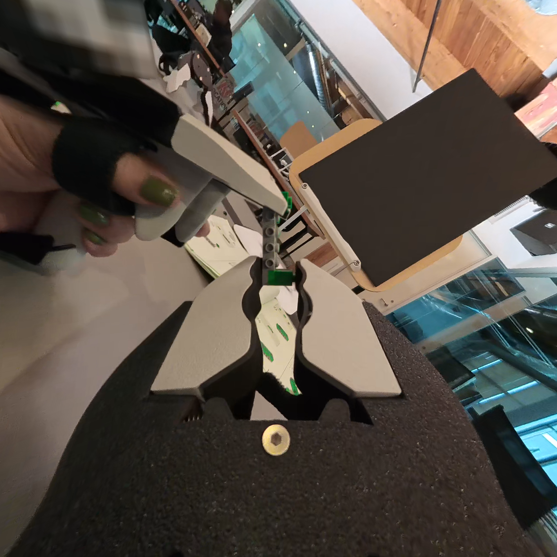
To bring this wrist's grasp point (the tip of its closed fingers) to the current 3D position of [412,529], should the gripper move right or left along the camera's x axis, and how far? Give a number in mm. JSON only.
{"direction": "right", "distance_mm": 22}

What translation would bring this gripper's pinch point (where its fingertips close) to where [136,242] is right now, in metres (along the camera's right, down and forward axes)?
(-0.142, -0.026, 0.090)

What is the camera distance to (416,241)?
0.462 metres

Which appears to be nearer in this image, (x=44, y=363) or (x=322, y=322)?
(x=322, y=322)

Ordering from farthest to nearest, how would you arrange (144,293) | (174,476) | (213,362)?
(144,293)
(213,362)
(174,476)

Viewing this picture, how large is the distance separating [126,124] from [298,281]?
9.9 cm

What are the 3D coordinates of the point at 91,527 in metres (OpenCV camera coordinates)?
(-0.031, 0.041, 0.038)

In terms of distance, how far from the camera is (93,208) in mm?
124

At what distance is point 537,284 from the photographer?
115.64 inches

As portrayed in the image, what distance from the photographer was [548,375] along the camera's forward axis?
418.5cm

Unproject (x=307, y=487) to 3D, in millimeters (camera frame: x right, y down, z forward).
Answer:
(5, 38, 43)

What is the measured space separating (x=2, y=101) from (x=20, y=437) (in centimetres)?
14.1

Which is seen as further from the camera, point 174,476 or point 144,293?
point 144,293

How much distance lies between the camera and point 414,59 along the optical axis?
3.373 metres

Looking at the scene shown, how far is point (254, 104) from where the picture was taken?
4.445m

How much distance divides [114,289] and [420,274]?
3.993m

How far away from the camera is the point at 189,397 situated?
6.1 cm

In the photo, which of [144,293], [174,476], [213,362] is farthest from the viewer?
[144,293]

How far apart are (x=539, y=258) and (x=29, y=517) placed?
13.936 feet

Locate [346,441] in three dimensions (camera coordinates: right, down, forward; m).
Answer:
(0.014, 0.034, 0.049)

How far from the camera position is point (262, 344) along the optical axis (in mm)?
320

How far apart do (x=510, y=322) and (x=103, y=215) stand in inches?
232.16

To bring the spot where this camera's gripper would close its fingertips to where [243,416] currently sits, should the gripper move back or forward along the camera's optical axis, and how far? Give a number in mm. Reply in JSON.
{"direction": "forward", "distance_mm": 74}

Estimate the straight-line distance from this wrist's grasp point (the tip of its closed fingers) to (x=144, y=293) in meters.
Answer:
0.136

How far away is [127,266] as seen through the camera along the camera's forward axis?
208 mm

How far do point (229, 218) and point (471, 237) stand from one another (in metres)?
3.941
